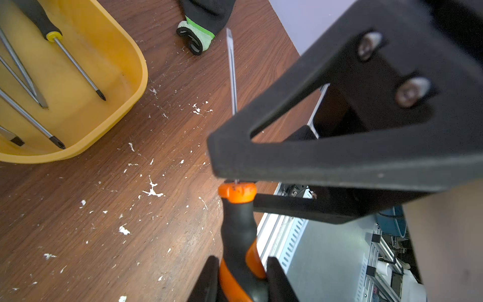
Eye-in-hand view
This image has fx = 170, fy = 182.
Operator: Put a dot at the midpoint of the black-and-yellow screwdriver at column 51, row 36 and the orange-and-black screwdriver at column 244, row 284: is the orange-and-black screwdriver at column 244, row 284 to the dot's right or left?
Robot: right
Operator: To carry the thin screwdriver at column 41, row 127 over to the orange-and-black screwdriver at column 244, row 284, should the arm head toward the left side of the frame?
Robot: no
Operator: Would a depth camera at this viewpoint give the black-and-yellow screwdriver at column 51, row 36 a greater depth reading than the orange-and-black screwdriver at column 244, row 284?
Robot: yes
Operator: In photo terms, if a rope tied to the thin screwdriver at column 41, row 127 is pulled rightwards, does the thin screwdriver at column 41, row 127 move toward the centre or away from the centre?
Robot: toward the centre
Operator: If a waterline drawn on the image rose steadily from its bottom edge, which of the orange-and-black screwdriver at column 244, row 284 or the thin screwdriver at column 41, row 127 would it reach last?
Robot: the thin screwdriver
